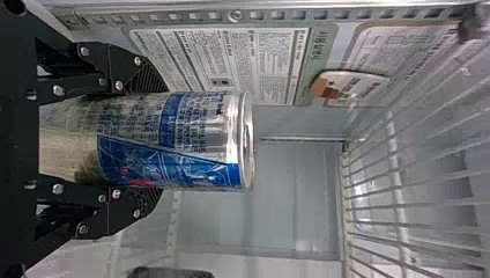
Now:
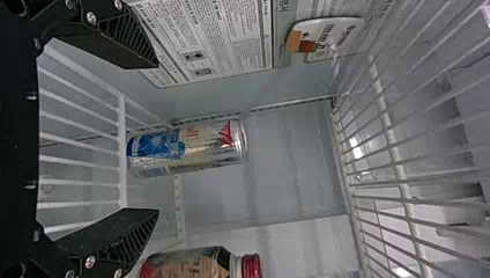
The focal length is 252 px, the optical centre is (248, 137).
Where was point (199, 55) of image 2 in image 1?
[225, 82]
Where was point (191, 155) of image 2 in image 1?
hidden
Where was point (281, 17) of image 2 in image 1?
[311, 64]
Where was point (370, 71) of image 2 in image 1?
[387, 127]
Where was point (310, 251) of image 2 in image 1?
out of view
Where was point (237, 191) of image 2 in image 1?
[234, 216]
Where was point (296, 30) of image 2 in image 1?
[323, 77]
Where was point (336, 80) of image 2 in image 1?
[351, 126]
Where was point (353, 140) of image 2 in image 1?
[358, 188]
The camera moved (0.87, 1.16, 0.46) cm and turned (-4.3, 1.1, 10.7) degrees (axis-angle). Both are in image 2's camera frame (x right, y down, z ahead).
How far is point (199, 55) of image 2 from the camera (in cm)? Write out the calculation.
In image 1: (225, 82)
Lens distortion: small
With the camera's turn undone = (225, 82) rotated by (4.3, -1.1, -10.7) degrees = (208, 68)
Shift in y = 68 − 55 = 13 px
Pixels from centre = 68 − 137 = -69 px
Depth = (focal length × move down − pixels from centre × move ahead) ÷ shift = (252 × 1.16 − (-69) × 0.46) ÷ 13 = (292.32 − (-31.74)) ÷ 13 = 324.06 ÷ 13 = 24.9 cm
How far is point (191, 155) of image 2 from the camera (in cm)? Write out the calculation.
In image 1: hidden, so can't triangulate
Estimated depth ≈ 27.4 cm
